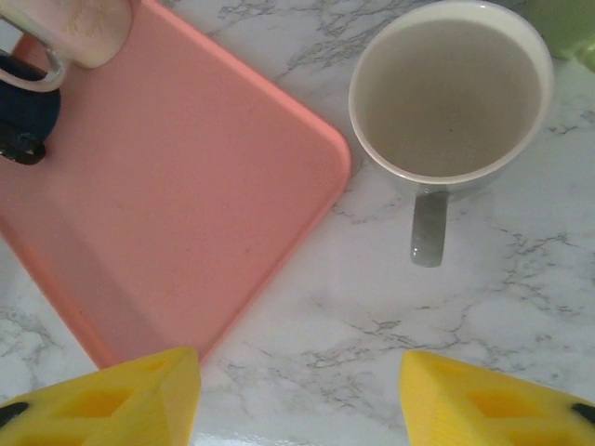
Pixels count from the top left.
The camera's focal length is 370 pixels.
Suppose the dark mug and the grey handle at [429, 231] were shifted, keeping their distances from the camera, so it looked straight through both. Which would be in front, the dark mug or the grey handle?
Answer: the grey handle
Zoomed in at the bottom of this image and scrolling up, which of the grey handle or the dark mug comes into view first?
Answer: the grey handle
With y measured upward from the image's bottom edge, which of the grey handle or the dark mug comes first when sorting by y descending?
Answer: the dark mug
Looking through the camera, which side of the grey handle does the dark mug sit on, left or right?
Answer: left
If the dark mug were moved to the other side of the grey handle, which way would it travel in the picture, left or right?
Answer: right
